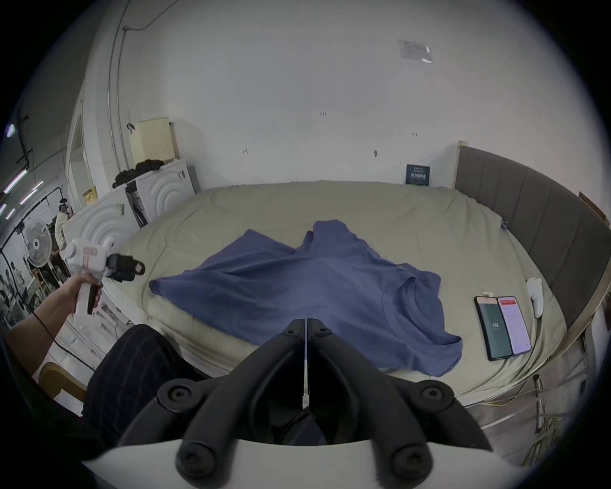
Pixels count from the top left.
**how far is pixel [430, 148] from pixel [448, 222] in real life
A rough figure will do.**
My estimate is 74 cm.

**Let me know the depth of pixel [398, 180]. A rough figure will do.**
Roughly 112 cm from the viewpoint.

**Tell me how far into the scene pixel [448, 222] sits, measured from the camera. A rough figure will do.**
That's 55 cm.

**Between pixel [419, 135] and pixel [428, 180], which is at greater depth?**
Pixel [428, 180] sits farther back.

**Tell me if pixel [408, 347] is farther away than pixel [241, 205]. Reply YES or NO.**
NO

**how far away is pixel [430, 148] from the camera in this shot
A rough figure will do.**
Pixel [430, 148] sits about 92 cm away.

